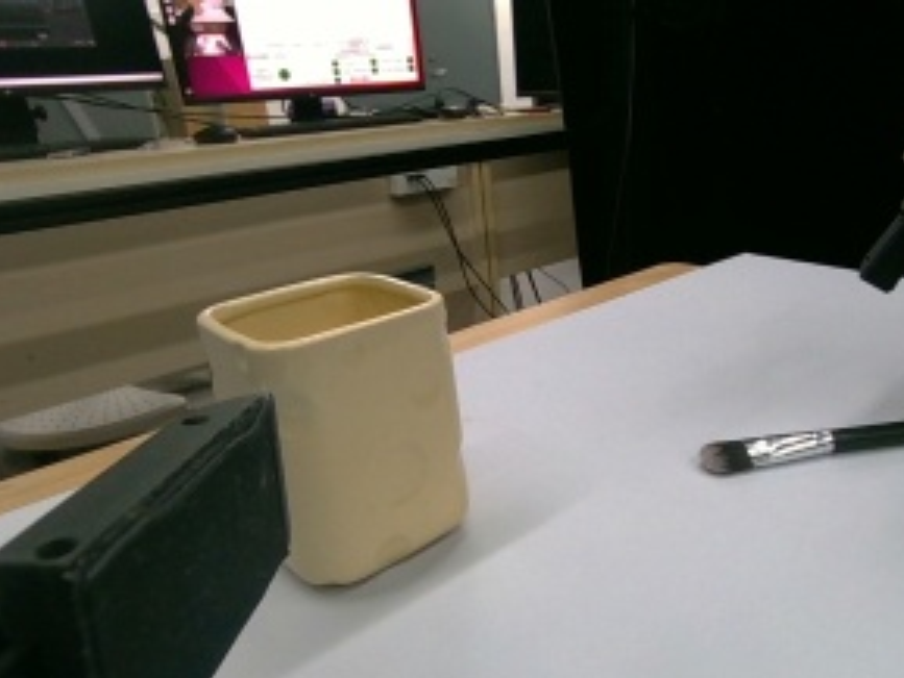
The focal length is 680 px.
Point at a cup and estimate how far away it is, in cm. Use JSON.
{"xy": [333, 342], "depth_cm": 23.9}
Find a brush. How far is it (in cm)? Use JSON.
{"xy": [730, 457], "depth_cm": 34.0}
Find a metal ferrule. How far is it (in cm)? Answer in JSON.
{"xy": [774, 448], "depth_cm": 34.5}
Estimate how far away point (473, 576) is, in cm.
28.3
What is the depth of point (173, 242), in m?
1.34
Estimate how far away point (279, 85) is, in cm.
172.0
